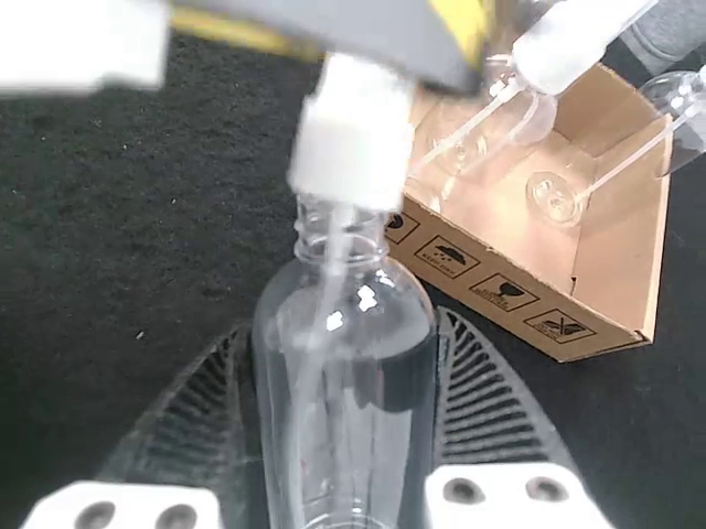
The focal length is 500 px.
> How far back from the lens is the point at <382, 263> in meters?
0.109 metres
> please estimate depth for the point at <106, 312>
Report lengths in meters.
0.194 metres
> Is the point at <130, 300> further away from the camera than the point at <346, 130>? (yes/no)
yes
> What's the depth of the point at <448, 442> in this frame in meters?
0.089 metres
